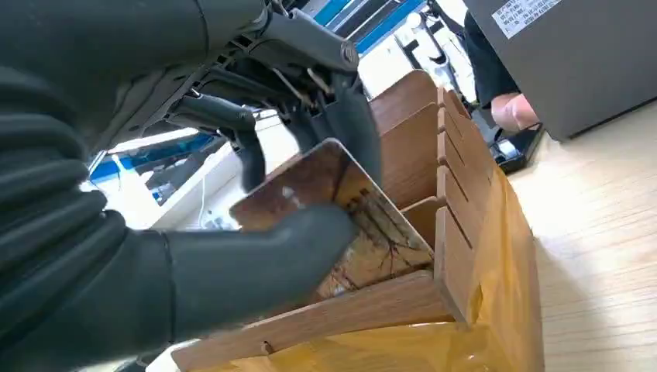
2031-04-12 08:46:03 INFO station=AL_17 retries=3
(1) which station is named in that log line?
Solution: the station is AL_17.
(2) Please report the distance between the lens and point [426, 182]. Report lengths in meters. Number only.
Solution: 0.215
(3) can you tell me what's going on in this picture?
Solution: a black robot hand is holding a picture card at a brown slotted holder, with a cluttered, bright room behind it.
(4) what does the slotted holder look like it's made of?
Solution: it looks like it's made of brown wood.
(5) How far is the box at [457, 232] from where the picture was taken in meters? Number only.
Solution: 0.127
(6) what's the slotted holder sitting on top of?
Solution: something covered in shiny yellowish-brown tape
